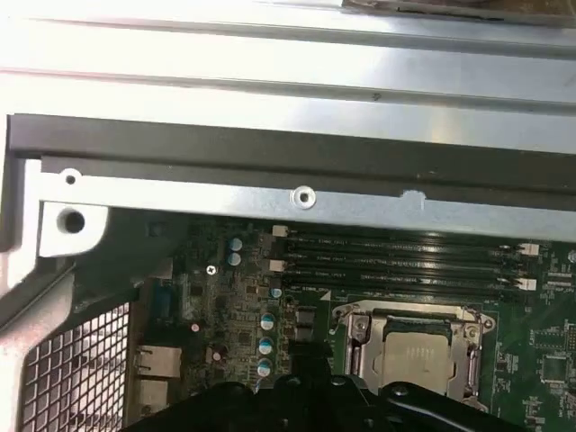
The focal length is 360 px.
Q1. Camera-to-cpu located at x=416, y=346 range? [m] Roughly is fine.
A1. About 0.22m.

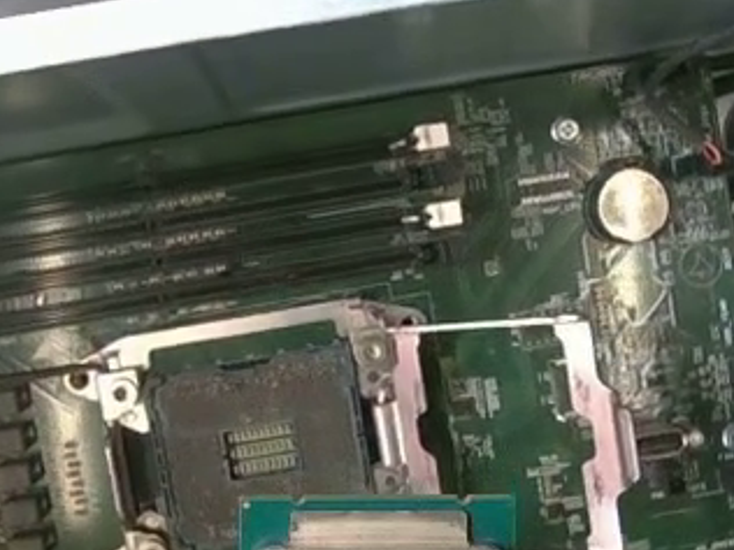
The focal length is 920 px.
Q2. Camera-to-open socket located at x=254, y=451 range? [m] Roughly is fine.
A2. About 0.26m.

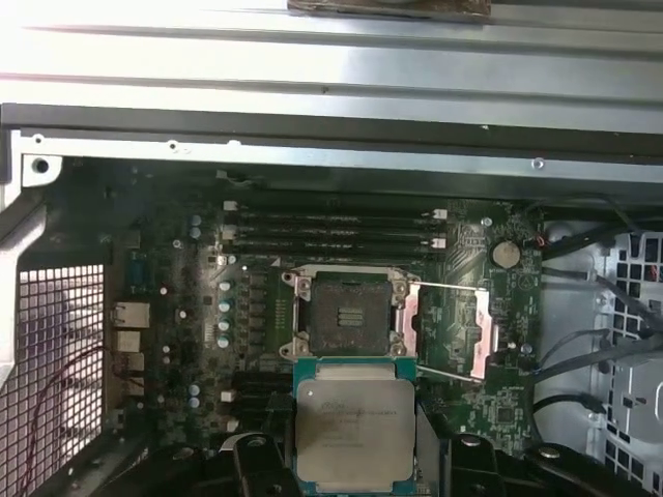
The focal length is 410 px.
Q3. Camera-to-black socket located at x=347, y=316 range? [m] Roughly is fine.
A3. About 0.30m.

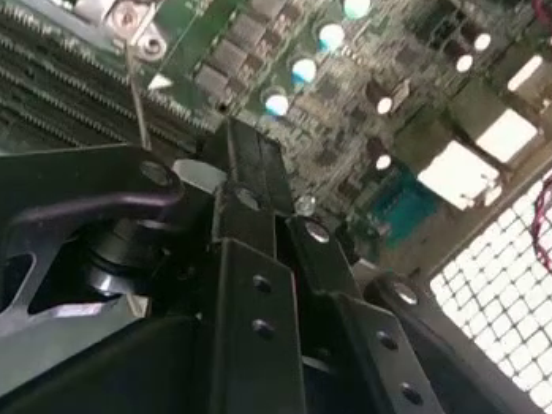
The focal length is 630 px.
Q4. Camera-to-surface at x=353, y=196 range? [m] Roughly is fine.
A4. About 0.25m.

